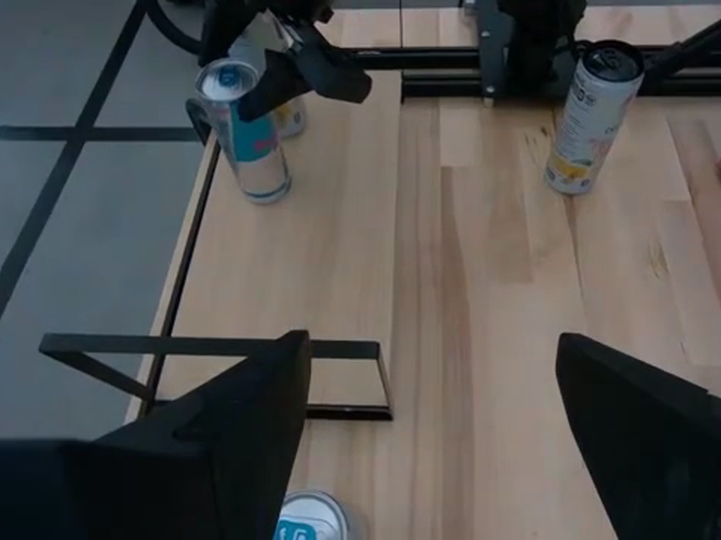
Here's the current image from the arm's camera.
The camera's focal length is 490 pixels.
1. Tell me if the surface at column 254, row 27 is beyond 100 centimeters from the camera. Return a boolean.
false
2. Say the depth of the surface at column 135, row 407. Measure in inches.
16.6 inches
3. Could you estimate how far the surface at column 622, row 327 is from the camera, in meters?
0.445 meters
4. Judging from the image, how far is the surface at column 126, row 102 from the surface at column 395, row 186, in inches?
71.5 inches
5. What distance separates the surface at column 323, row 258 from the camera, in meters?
0.466 meters
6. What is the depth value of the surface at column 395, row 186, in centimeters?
50.3 centimeters
